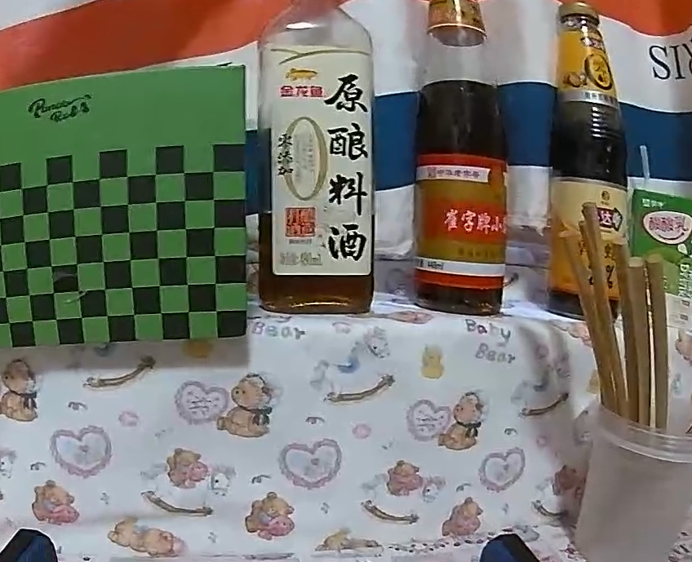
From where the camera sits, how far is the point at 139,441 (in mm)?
247

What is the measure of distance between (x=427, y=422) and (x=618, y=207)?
8.21 inches

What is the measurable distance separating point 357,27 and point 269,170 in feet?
0.37

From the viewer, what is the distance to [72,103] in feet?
0.66

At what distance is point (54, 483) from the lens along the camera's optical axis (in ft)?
0.77

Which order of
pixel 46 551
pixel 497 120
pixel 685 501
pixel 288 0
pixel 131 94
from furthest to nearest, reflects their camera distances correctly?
pixel 288 0, pixel 497 120, pixel 685 501, pixel 131 94, pixel 46 551

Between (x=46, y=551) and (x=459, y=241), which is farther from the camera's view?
(x=459, y=241)

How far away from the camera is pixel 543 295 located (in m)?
0.40

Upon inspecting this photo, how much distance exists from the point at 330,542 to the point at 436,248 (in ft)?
0.66

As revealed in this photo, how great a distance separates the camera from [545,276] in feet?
1.29

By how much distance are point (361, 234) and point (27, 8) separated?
26.4 cm

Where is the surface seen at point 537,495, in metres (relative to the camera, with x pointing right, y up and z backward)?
(0.143, -0.144, -0.318)

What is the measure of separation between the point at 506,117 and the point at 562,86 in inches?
2.10

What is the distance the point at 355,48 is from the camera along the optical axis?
28.5 cm

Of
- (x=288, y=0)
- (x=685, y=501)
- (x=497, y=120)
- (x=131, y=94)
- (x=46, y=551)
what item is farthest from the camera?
(x=288, y=0)

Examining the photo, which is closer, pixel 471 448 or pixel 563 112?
pixel 471 448

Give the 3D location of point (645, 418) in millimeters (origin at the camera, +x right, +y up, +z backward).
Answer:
(175, -67, -244)

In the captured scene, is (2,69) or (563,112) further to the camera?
(563,112)

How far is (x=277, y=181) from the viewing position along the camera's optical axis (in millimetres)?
286

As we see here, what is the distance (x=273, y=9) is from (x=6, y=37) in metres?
0.20

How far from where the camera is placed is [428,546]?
0.29 meters

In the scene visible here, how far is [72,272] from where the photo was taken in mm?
212

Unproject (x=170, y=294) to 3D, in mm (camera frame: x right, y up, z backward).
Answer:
(-81, -5, -225)
